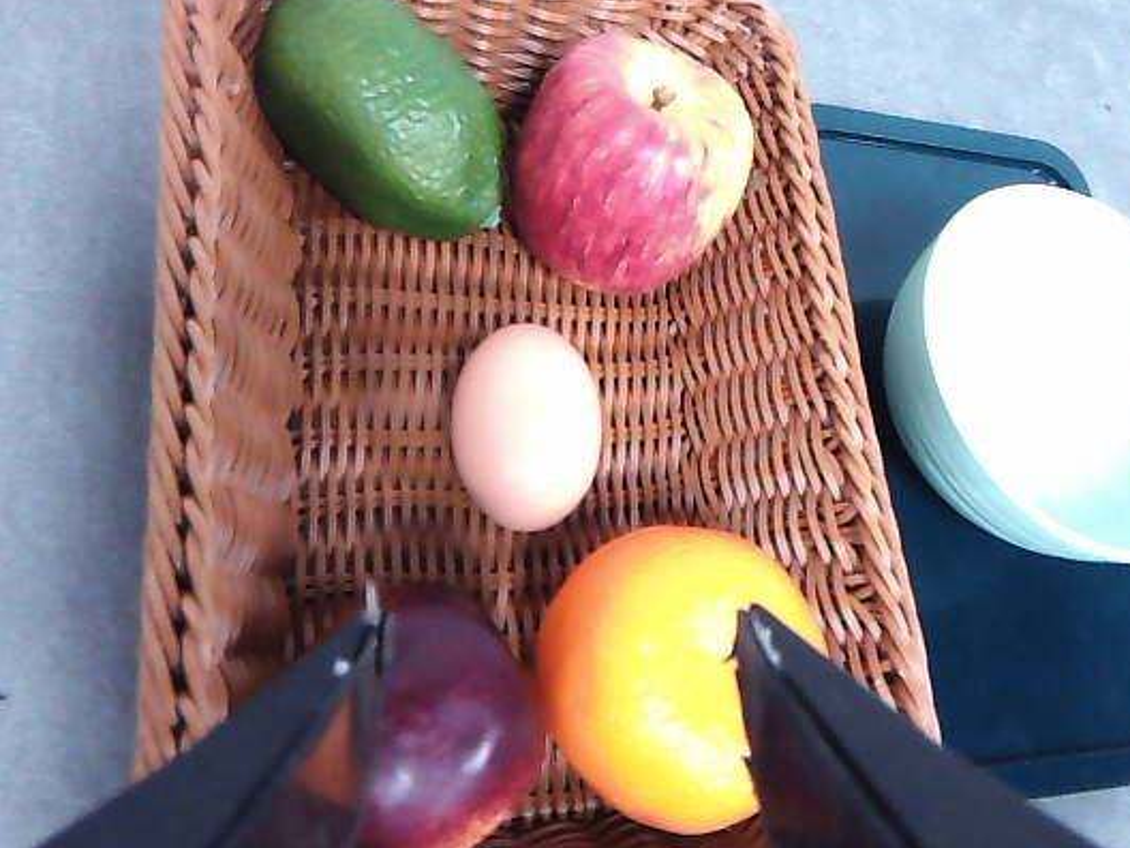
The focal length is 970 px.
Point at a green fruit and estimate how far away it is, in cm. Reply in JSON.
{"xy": [367, 95], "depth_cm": 26.7}
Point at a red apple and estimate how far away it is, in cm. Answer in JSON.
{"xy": [638, 138], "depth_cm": 27.1}
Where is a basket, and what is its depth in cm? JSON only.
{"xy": [315, 328], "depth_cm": 29.5}
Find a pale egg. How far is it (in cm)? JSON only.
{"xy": [525, 405], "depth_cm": 26.8}
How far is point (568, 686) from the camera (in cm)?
24.5
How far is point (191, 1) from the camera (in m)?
0.256
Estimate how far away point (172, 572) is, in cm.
21.0
